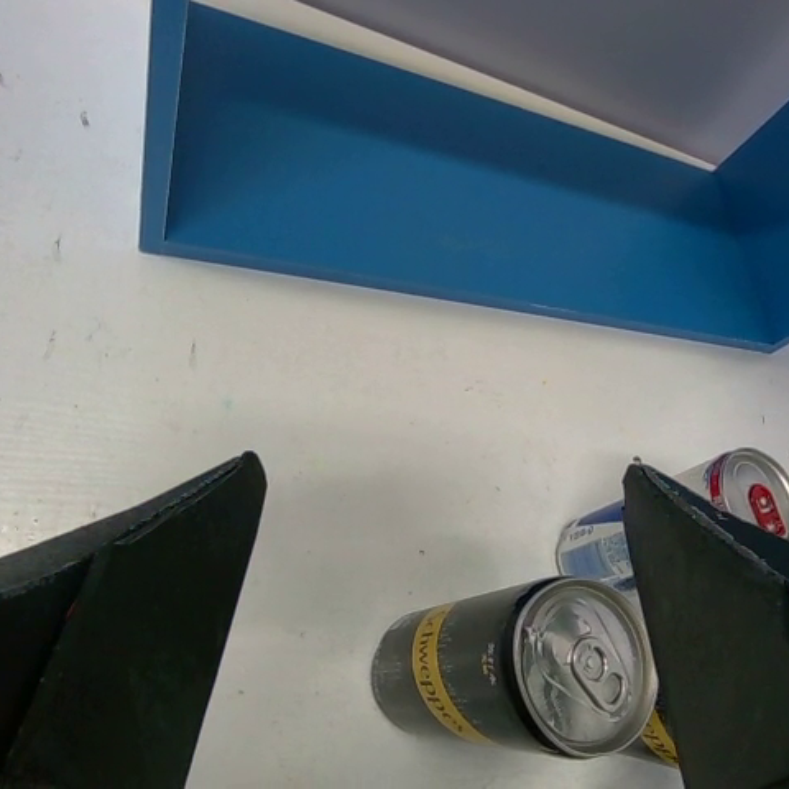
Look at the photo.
Prompt: Tell me how far the end effector's fingertips are from the dark can at column 531, row 666. [cm] Digits only.
Response: 8.5

